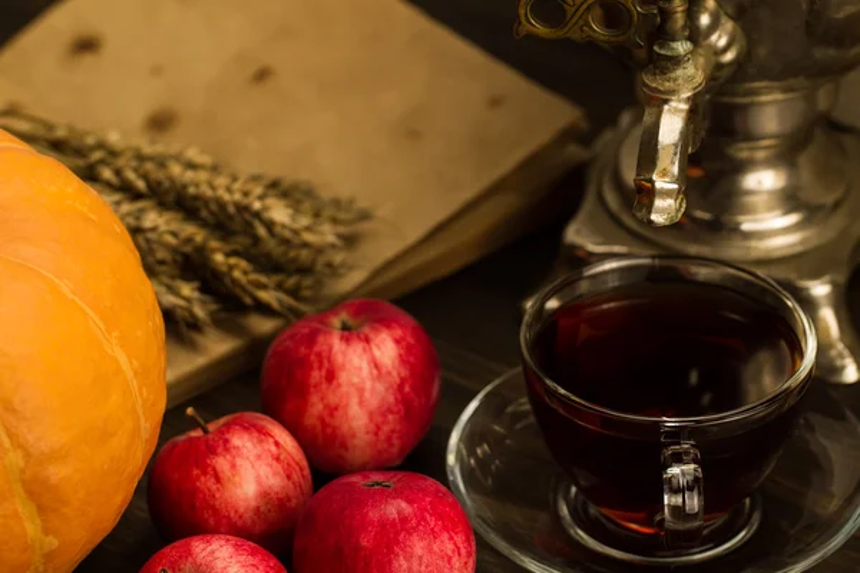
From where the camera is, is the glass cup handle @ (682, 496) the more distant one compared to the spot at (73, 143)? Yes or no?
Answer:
No.
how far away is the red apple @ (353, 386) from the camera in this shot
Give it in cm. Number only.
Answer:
67.4
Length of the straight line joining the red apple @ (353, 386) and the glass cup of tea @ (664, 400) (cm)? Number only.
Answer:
10.3
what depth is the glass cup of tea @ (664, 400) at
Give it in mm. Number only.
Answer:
656
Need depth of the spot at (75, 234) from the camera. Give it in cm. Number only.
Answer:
62.3
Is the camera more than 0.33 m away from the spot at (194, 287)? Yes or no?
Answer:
Yes.
